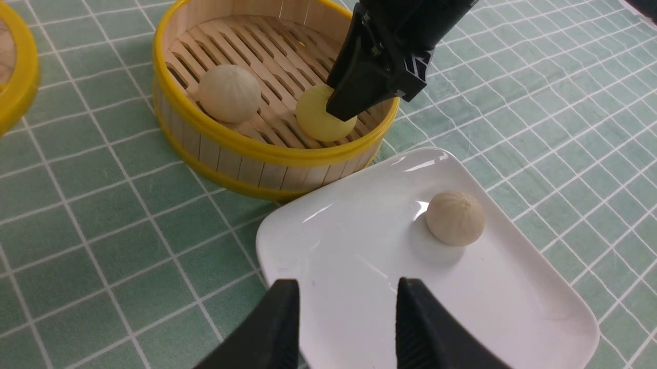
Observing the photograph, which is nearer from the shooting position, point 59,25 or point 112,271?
point 112,271

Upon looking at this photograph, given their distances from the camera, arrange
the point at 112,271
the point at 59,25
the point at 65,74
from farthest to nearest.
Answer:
the point at 59,25, the point at 65,74, the point at 112,271

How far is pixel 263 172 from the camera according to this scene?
376 millimetres

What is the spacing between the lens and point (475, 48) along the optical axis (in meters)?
0.63

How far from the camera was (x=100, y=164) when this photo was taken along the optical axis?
37.9cm

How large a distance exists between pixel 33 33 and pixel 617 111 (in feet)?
2.31

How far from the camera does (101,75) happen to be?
430 mm

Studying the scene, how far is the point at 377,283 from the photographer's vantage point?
1.258 feet

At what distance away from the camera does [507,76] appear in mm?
615

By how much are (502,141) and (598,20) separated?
42.2cm

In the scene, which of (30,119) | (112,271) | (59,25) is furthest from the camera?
(59,25)

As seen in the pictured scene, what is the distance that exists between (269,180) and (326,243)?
7.2 cm

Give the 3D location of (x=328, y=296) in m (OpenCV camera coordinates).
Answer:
(-0.002, 0.084, 0.365)

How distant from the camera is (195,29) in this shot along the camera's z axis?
460mm

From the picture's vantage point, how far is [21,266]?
319 millimetres

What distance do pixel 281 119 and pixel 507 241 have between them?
0.793 feet

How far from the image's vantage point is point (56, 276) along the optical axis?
1.055ft

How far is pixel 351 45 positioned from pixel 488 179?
21.5 centimetres

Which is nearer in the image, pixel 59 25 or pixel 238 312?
pixel 238 312

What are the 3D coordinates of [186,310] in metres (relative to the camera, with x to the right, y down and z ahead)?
(-0.104, 0.086, 0.333)

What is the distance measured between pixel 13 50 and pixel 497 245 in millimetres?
464

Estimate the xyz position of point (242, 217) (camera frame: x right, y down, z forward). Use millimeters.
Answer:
(-75, 22, 388)

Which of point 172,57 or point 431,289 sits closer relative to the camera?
point 431,289
